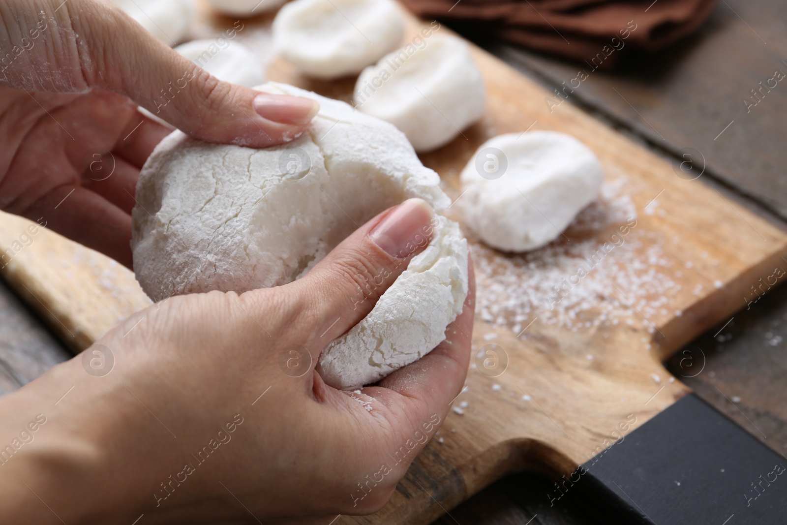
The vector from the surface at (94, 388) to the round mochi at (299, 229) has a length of 0.070 metres.
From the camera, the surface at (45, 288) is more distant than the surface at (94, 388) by 0.101 metres.
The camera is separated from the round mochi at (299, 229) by 0.229 metres.
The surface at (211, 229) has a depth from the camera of 0.218 metres.
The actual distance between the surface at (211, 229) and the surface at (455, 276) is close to 0.059 metres.
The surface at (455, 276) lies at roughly 0.221 metres from the camera.
